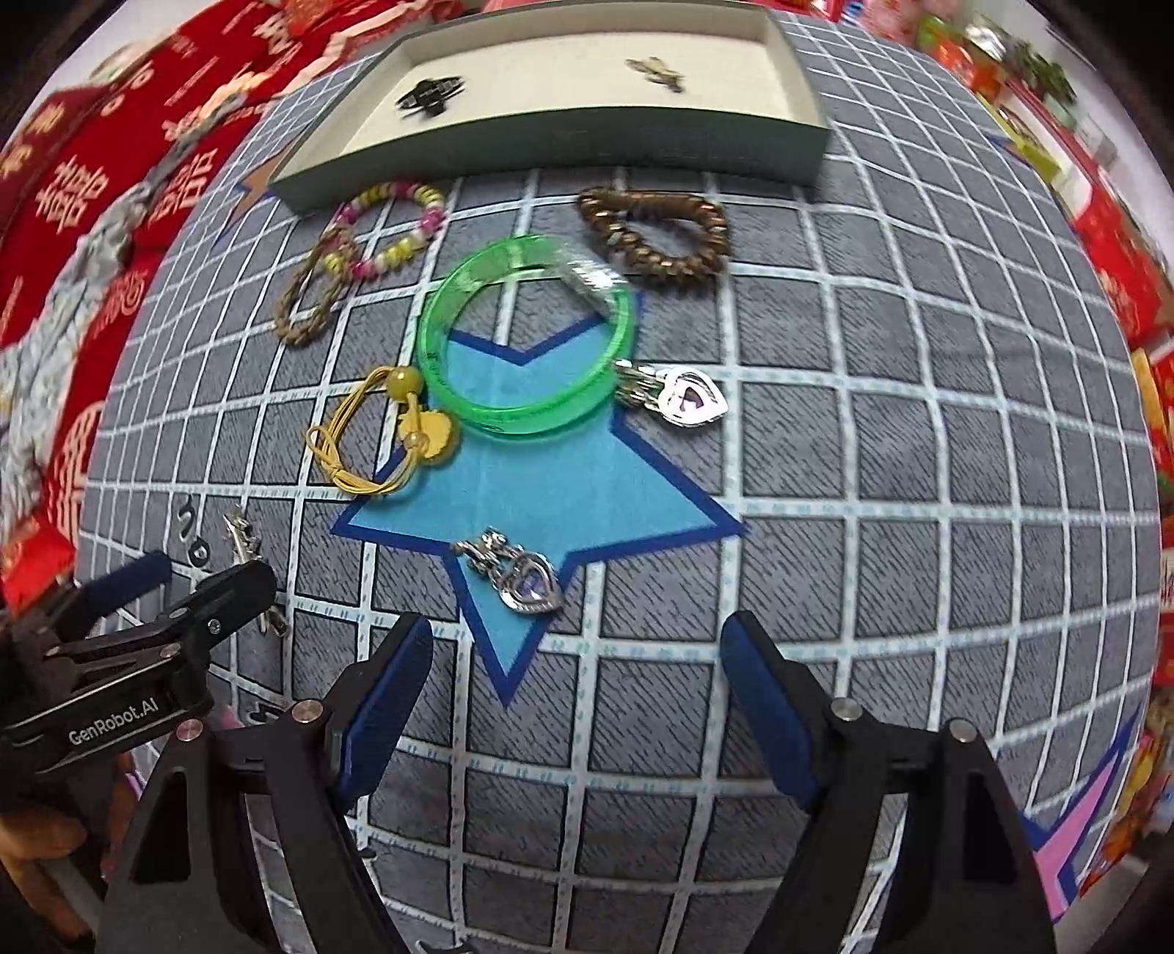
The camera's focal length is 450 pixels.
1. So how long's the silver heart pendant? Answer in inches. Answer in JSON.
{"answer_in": 1.3}
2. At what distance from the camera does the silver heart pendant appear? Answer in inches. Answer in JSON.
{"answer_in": 5.1}
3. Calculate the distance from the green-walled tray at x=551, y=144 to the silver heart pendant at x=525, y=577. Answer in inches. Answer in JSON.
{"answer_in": 7.0}
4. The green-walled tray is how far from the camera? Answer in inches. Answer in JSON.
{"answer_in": 5.9}
